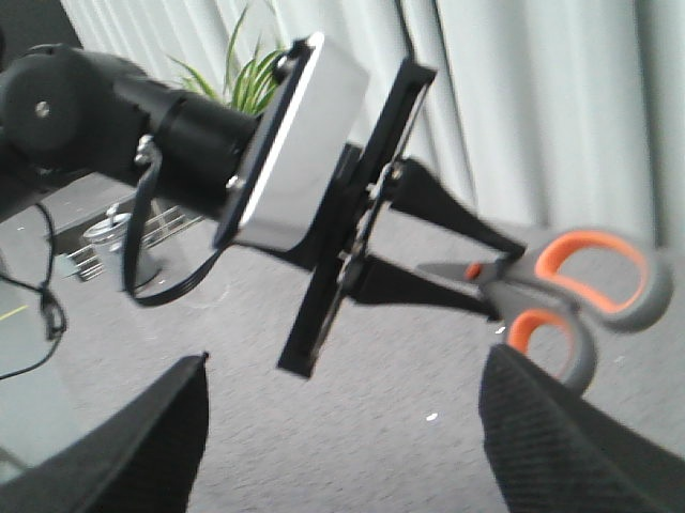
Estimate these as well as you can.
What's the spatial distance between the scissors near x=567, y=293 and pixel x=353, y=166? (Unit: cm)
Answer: 11.2
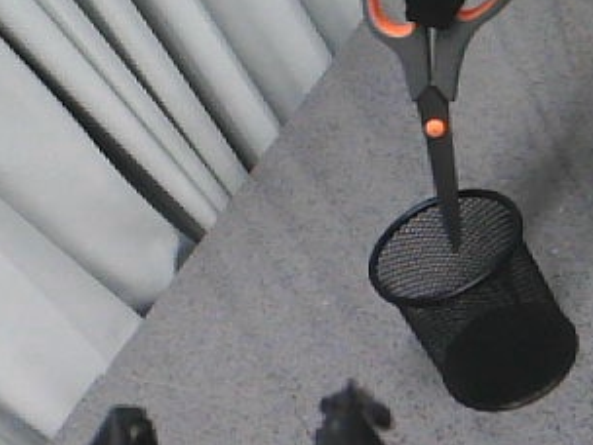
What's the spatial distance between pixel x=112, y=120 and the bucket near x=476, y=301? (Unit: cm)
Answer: 42.0
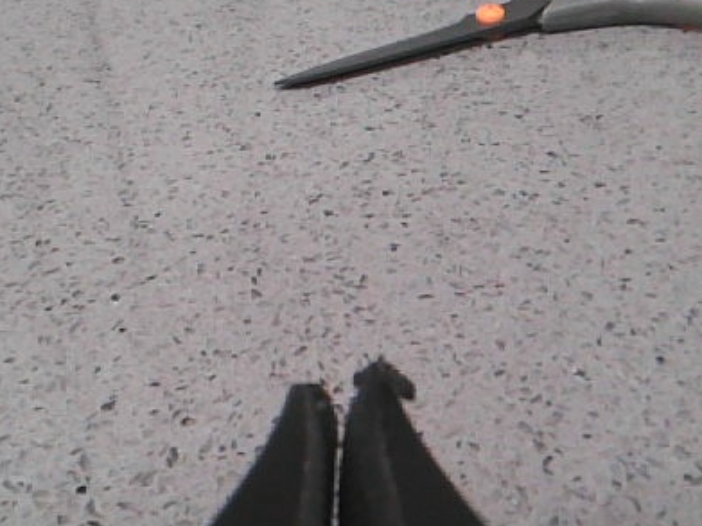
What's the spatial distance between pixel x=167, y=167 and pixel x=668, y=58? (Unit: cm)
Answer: 16.7
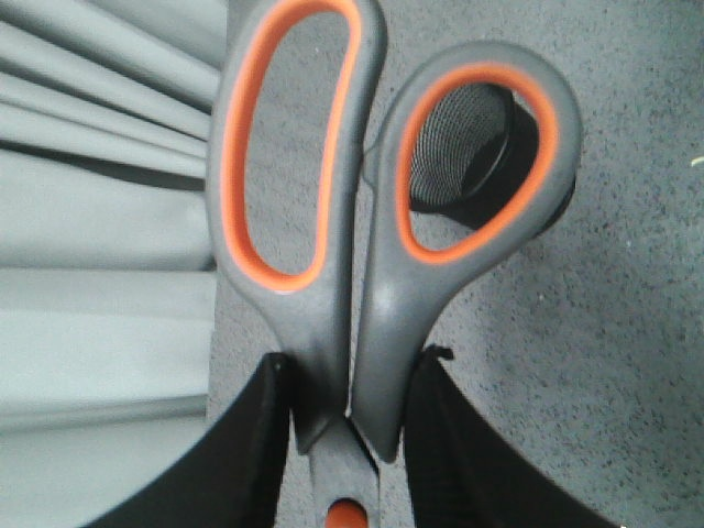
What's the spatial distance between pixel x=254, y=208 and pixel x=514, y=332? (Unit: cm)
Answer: 31.5
